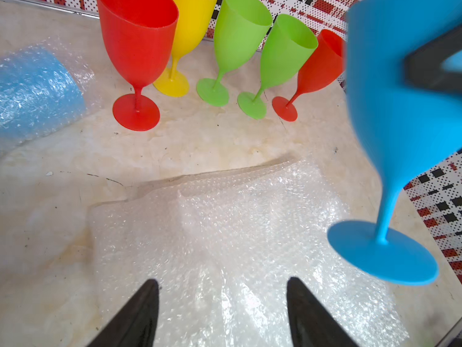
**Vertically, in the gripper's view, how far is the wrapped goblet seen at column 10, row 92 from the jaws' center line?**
6.1 cm up.

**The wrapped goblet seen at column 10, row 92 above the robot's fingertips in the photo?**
Yes.

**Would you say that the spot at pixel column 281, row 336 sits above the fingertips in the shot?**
No.

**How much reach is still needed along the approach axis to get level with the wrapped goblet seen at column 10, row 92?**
Roughly 16.5 cm.

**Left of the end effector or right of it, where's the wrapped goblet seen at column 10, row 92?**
Left.

